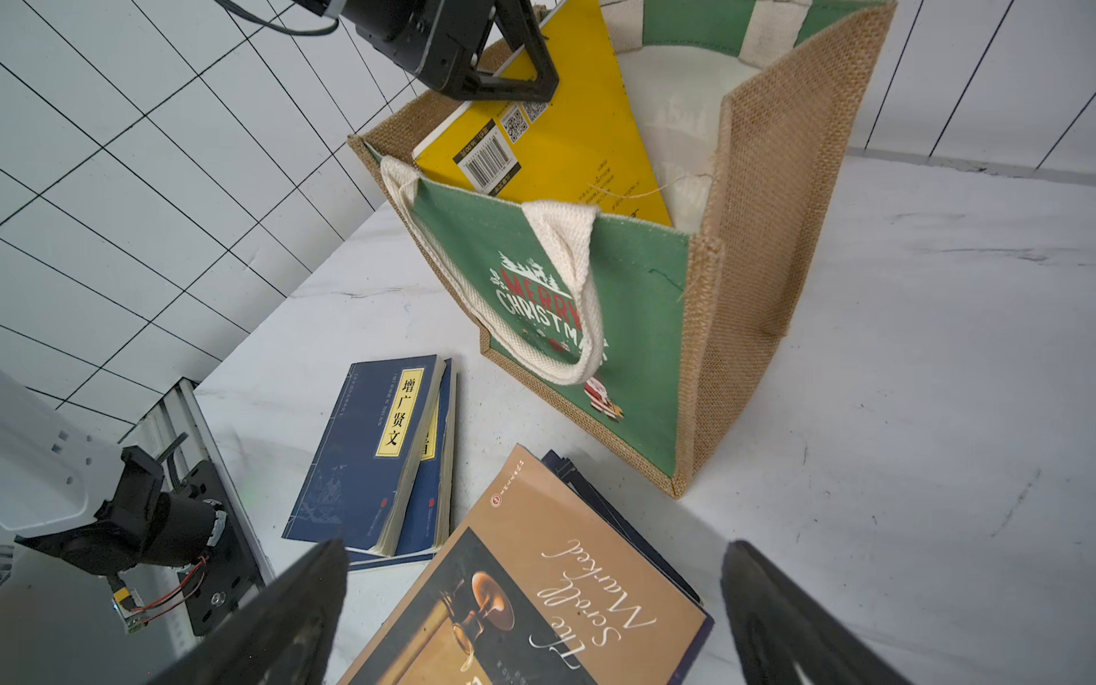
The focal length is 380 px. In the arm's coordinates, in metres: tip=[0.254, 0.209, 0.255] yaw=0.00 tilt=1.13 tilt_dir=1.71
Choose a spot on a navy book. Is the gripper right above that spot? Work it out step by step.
Navy book: pixel (355, 493)
Spot straight below the gripper: (615, 614)
Gap right in the image ~ -0.239 m
Gap up in the image ~ 0.096 m
Image right, in the arm's axes = (cos(yaw), sin(yaw)) = (cos(0.00), sin(0.00)) = (1.000, 0.000)
Image up, in the arm's axes = (-sin(yaw), cos(yaw)) = (0.000, 1.000)
Move = gap right * image right + gap up * image up = -0.239 * (1.000, 0.000) + 0.096 * (0.000, 1.000) = (-0.239, 0.096) m
Target = tip + move = (0.254, 0.209) + (-0.239, 0.096) = (0.015, 0.305) m
Length of the move = sqrt((-0.239)**2 + 0.096**2) = 0.258 m
Lined up (within 0.02 m)? 0.258 >= 0.02, so no
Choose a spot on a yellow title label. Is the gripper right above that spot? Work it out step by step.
Yellow title label: pixel (397, 424)
Spot straight below the gripper: (615, 614)
Gap right in the image ~ -0.206 m
Gap up in the image ~ 0.156 m
Image right, in the arm's axes = (cos(yaw), sin(yaw)) = (cos(0.00), sin(0.00)) = (1.000, 0.000)
Image up, in the arm's axes = (-sin(yaw), cos(yaw)) = (0.000, 1.000)
Move = gap right * image right + gap up * image up = -0.206 * (1.000, 0.000) + 0.156 * (0.000, 1.000) = (-0.206, 0.156) m
Target = tip + move = (0.254, 0.209) + (-0.206, 0.156) = (0.048, 0.365) m
Length of the move = sqrt((-0.206)**2 + 0.156**2) = 0.258 m
Lined up (within 0.02 m)? 0.258 >= 0.02, so no
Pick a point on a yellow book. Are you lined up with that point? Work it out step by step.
Yellow book: pixel (561, 150)
Spot straight below the gripper: (615, 614)
Gap right in the image ~ 0.007 m (as if seen from straight overhead; perspective puts the point's pixel left of the landing spot)
Gap up in the image ~ 0.262 m
Image right, in the arm's axes = (cos(yaw), sin(yaw)) = (cos(0.00), sin(0.00)) = (1.000, 0.000)
Image up, in the arm's axes = (-sin(yaw), cos(yaw)) = (0.000, 1.000)
Move = gap right * image right + gap up * image up = 0.007 * (1.000, 0.000) + 0.262 * (0.000, 1.000) = (0.007, 0.262) m
Target = tip + move = (0.254, 0.209) + (0.007, 0.262) = (0.261, 0.471) m
Length of the move = sqrt(0.007**2 + 0.262**2) = 0.262 m
Lined up (within 0.02 m)? 0.262 >= 0.02, so no
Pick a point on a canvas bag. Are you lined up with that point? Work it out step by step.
Canvas bag: pixel (633, 317)
Spot straight below the gripper: (615, 614)
Gap right in the image ~ 0.036 m
Gap up in the image ~ 0.109 m
Image right, in the arm's axes = (cos(yaw), sin(yaw)) = (cos(0.00), sin(0.00)) = (1.000, 0.000)
Image up, in the arm's axes = (-sin(yaw), cos(yaw)) = (0.000, 1.000)
Move = gap right * image right + gap up * image up = 0.036 * (1.000, 0.000) + 0.109 * (0.000, 1.000) = (0.036, 0.109) m
Target = tip + move = (0.254, 0.209) + (0.036, 0.109) = (0.290, 0.318) m
Length of the move = sqrt(0.036**2 + 0.109**2) = 0.115 m
Lined up (within 0.02 m)? 0.115 >= 0.02, so no
